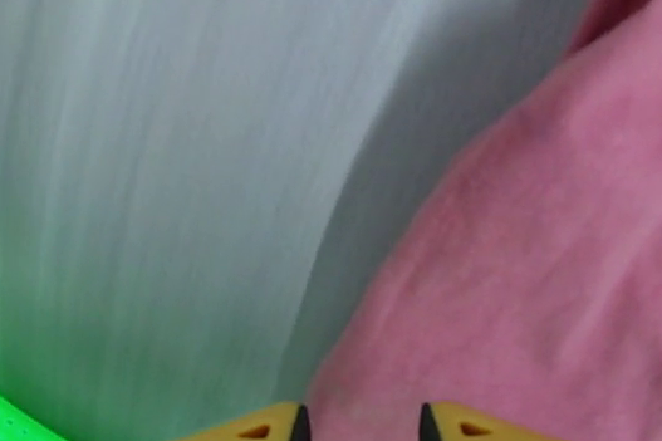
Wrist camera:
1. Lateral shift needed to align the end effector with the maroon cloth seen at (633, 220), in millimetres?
right 73mm
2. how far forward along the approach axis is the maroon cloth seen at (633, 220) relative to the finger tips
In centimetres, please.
~4.6cm
